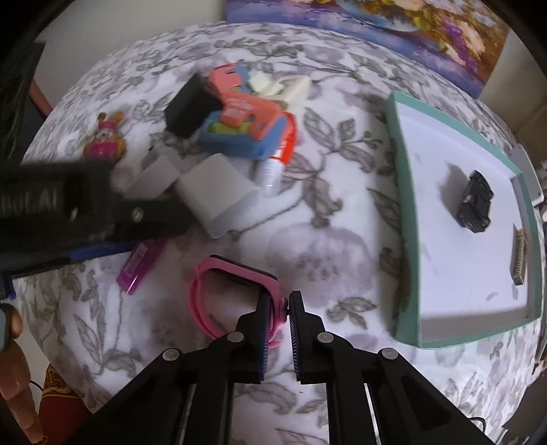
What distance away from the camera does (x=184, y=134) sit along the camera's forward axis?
0.158 meters

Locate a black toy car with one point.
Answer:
(475, 202)

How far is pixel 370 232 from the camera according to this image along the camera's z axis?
14.4cm

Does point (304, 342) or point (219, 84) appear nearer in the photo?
point (304, 342)

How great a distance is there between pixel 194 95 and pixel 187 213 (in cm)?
10.3

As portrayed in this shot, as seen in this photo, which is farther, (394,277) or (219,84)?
(219,84)

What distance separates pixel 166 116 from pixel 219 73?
78mm

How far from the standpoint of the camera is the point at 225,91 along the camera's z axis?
15.8cm

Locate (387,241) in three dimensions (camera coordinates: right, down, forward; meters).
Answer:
(0.083, 0.000, 0.142)

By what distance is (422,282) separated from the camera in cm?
13.2

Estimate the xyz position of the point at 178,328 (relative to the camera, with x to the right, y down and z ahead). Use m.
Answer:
(-0.068, 0.060, 0.125)

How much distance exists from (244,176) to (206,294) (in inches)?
3.17

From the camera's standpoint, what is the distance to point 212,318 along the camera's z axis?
0.420 ft

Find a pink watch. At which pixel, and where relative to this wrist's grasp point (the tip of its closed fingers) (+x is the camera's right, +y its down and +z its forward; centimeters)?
(236, 284), offset (-2.8, -0.8, 0.5)

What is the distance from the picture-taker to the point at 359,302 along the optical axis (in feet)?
0.432

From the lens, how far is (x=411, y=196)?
122 millimetres

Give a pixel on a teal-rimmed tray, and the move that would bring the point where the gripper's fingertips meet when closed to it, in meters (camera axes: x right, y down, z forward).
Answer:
(403, 192), offset (0.096, -0.074, 0.008)

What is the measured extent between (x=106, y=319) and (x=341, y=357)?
177 mm

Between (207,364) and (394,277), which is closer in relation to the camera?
(207,364)

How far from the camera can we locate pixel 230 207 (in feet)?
0.391
